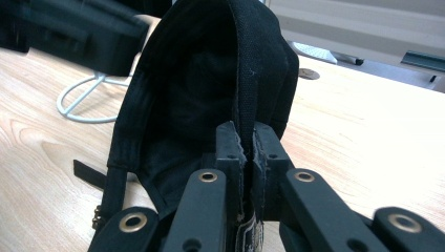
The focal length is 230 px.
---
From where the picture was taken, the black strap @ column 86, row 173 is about 23.1 centimeters away.
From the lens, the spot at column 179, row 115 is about 22.5 centimeters away.
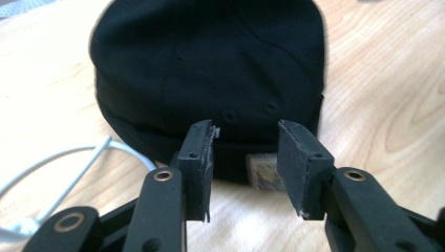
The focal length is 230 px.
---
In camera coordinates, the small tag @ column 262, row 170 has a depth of 13.0 centimeters.
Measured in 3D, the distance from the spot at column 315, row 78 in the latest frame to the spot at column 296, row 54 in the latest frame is 1.7 centimeters.
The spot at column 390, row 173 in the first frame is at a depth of 25.6 centimeters.
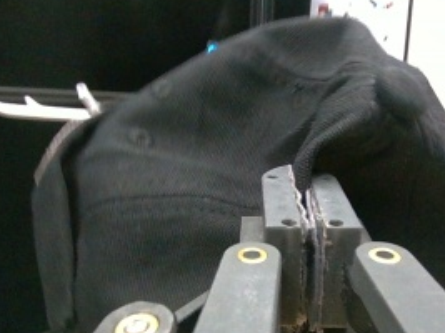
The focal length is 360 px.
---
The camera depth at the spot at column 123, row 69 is 121.7 centimeters.
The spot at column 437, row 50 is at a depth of 169.4 centimeters.
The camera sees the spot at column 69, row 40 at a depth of 111.2 centimeters.
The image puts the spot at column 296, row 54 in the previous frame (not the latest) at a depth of 12.9 centimeters.
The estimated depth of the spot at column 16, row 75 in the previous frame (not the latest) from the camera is 25.2 centimeters.
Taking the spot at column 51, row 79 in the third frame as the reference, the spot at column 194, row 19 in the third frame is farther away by 22.3 centimeters.
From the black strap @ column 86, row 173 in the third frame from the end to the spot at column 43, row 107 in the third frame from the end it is 15.4 centimeters.
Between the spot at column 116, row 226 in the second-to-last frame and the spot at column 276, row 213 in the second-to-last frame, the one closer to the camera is the spot at column 116, row 226 in the second-to-last frame.
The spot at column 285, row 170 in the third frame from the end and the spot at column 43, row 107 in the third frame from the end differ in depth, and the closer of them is the spot at column 285, row 170 in the third frame from the end.
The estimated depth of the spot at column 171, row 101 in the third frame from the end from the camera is 22.4 centimeters.
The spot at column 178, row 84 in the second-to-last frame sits 13.0 centimeters from the camera.
